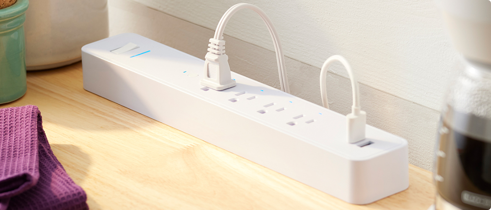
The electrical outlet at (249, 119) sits sixty-five centimetres from the camera.
